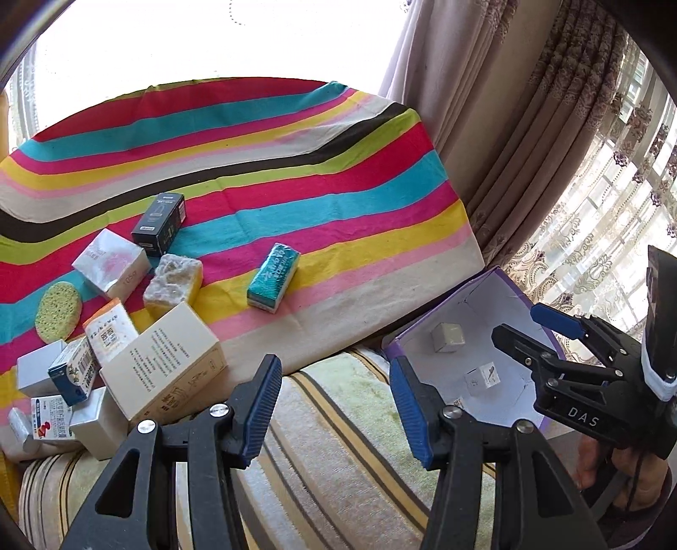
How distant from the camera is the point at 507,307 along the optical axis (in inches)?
16.29

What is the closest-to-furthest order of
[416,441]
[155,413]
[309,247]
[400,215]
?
[416,441]
[155,413]
[309,247]
[400,215]

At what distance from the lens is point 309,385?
0.631ft

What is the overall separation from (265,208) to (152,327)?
240 millimetres

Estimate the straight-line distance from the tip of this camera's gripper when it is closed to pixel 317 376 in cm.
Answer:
8.2

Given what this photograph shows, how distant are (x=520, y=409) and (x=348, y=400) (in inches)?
15.36

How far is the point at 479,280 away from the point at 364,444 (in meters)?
0.35

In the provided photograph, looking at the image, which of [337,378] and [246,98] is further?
[246,98]

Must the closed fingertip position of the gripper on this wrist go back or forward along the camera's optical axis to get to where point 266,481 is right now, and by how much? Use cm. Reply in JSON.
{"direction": "back", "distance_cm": 1.9}

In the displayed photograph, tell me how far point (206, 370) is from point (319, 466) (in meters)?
0.12

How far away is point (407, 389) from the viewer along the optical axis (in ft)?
0.30

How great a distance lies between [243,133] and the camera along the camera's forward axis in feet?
1.58

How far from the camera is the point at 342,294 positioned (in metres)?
0.29

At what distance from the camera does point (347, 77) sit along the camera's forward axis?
564 mm

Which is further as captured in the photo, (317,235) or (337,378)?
(317,235)

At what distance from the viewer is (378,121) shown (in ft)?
1.46

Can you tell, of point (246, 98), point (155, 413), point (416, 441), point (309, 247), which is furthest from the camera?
point (246, 98)

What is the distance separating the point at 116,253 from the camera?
0.676 ft

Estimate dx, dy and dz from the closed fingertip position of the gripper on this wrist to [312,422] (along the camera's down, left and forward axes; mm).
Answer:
(49, 14, 22)

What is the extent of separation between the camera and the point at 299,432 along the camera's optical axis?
145 millimetres

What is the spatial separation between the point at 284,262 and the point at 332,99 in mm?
536

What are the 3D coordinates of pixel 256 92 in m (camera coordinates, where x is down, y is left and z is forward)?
(-0.482, 0.187, 0.470)

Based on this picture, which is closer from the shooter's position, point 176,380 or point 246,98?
point 176,380

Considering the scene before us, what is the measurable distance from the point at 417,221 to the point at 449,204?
0.08 metres

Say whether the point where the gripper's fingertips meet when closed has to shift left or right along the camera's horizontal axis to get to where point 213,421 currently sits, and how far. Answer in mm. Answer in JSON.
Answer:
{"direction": "left", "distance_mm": 38}

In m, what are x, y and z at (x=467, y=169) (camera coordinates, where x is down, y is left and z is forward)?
(-0.475, -0.511, 0.827)

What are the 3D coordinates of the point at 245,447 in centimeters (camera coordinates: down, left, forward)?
(4.7, 2.7, 6.6)
